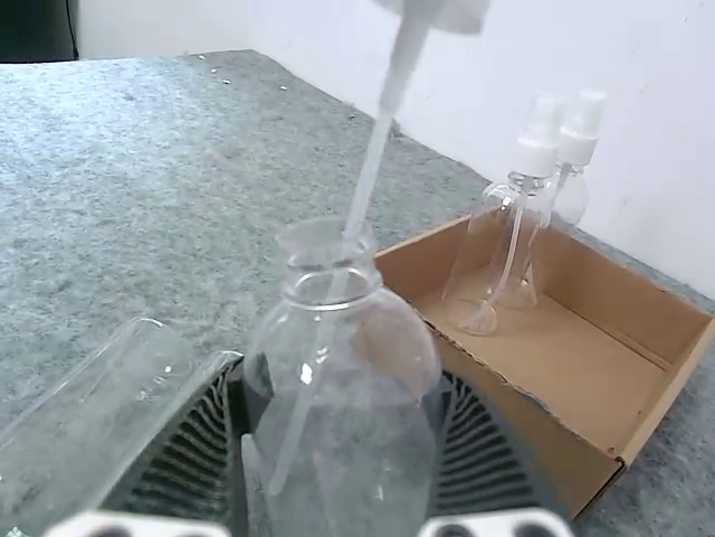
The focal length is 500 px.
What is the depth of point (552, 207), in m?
0.324
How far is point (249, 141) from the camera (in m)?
0.508
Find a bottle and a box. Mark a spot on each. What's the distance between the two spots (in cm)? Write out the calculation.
Bottle: pixel (361, 467), depth: about 10.4 cm
Box: pixel (587, 369), depth: about 33.0 cm
Gap across the image: about 14.6 cm
Depth gap = 33.0 - 10.4 = 22.6 cm
Total distance = sqrt(gap across the image^2 + depth gap^2) = sqrt(14.6^2 + 22.6^2) = 26.9 cm
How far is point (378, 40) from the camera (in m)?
0.600
